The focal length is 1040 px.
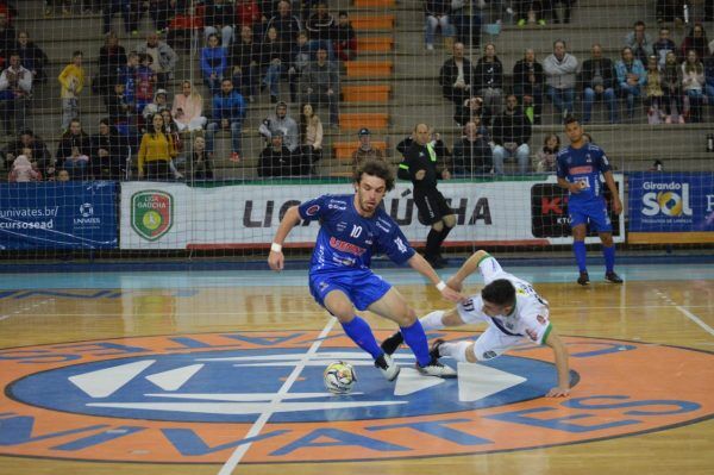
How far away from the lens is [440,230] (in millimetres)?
16516

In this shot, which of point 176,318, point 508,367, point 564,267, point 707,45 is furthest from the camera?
point 707,45

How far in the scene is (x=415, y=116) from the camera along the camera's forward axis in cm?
2178

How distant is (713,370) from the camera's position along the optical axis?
26.9ft

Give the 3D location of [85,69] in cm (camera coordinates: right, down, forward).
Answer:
(-590, -364, 2252)

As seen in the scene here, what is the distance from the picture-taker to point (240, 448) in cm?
593

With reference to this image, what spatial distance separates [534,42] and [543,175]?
5.34m

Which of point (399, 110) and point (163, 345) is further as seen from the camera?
point (399, 110)

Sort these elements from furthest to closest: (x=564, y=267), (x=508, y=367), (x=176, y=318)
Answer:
(x=564, y=267) > (x=176, y=318) > (x=508, y=367)

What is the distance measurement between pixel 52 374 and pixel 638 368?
4.71m

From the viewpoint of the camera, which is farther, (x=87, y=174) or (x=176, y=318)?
(x=87, y=174)

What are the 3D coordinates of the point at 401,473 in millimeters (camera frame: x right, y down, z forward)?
(233, 1229, 5414)

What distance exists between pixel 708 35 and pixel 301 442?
1870 cm

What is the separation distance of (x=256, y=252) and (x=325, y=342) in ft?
28.7

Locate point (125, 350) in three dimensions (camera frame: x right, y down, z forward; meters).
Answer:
(-2.14, 1.05, 9.62)

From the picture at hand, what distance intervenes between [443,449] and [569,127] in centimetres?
917

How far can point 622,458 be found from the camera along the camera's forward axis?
18.5ft

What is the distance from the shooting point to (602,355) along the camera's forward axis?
898 cm

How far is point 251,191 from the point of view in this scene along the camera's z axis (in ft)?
60.0

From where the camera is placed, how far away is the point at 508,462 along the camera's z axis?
18.3ft

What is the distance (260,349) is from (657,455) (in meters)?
4.66

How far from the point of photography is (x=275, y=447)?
596 centimetres
